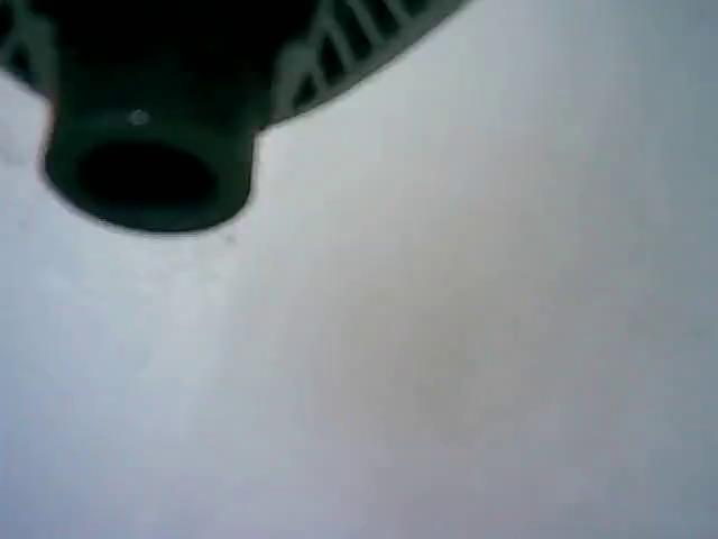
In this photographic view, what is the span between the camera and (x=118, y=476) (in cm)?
24.1

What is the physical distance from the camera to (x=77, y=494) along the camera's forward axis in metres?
0.238

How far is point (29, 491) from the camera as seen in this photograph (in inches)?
9.31

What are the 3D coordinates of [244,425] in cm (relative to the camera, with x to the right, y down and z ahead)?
(-6.3, 7.7, 25.2)

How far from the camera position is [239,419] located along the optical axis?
25.2 centimetres

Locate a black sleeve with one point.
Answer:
(146,170)

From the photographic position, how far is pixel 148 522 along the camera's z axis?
0.783ft

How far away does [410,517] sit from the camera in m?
0.250

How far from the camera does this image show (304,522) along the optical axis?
24.5 centimetres

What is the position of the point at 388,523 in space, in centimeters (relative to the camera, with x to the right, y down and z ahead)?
(0.8, 12.4, 24.9)

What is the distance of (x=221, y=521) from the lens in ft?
0.794
